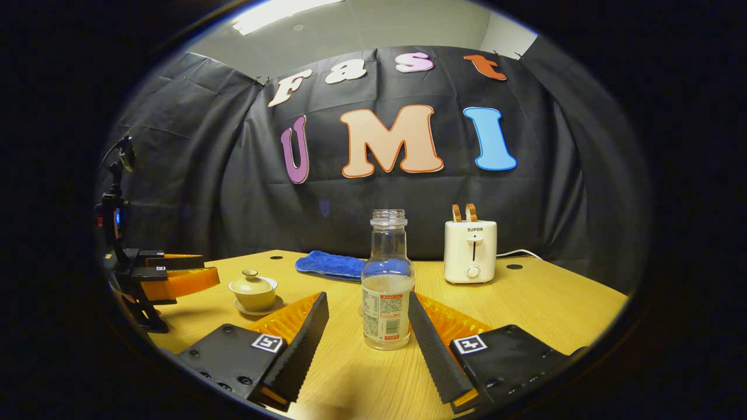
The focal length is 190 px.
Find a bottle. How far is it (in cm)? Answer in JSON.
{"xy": [387, 276], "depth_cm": 16.5}
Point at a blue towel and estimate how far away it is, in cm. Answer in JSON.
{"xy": [338, 267], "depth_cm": 46.7}
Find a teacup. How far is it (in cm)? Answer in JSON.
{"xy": [252, 287], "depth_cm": 23.1}
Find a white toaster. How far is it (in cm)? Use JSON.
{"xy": [470, 237], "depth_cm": 36.2}
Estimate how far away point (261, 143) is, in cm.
82.9
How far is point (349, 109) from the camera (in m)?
0.69
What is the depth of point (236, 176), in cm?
83.6
